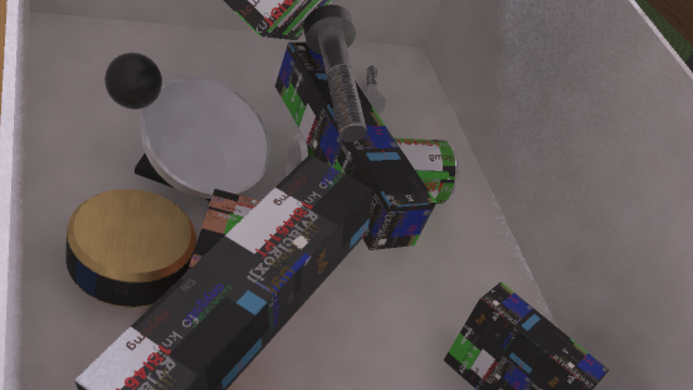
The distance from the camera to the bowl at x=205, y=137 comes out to 66.6 centimetres.
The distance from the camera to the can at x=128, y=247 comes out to 54.8 centimetres.
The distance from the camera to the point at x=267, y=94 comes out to 76.5 centimetres.
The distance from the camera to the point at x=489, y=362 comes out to 56.4 centimetres.
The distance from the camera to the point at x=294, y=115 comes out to 66.0 centimetres.
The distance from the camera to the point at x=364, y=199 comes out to 48.6 centimetres.
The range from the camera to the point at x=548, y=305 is 66.1 centimetres.
